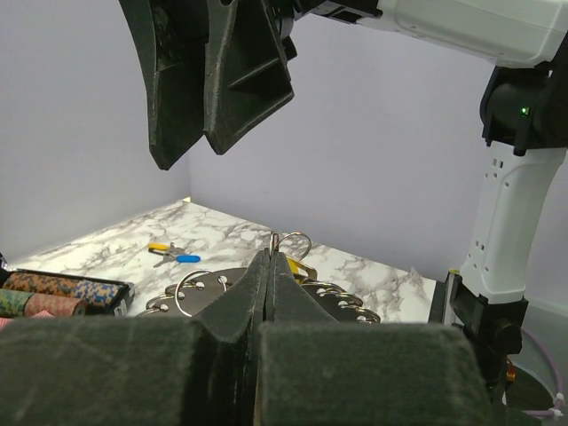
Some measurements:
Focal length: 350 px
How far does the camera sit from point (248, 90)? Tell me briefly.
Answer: The camera is separated from point (248, 90) by 191 millimetres.
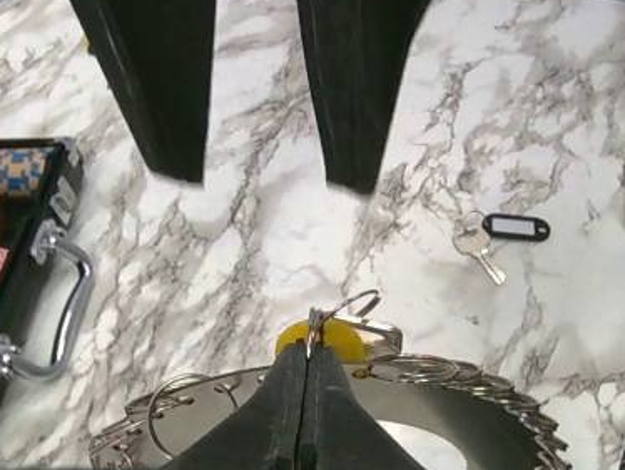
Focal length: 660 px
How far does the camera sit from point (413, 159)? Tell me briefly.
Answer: The camera is separated from point (413, 159) by 527 millimetres.
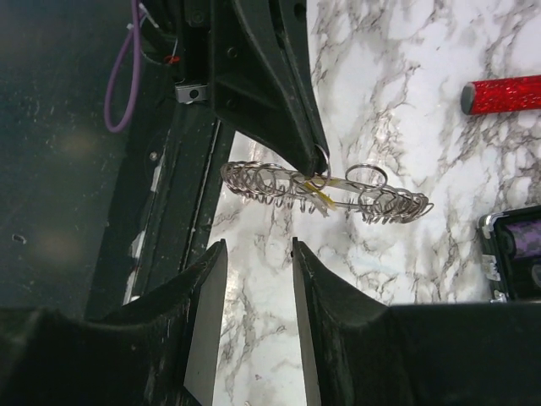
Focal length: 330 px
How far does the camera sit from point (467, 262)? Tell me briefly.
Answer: The camera is separated from point (467, 262) by 402 millimetres.
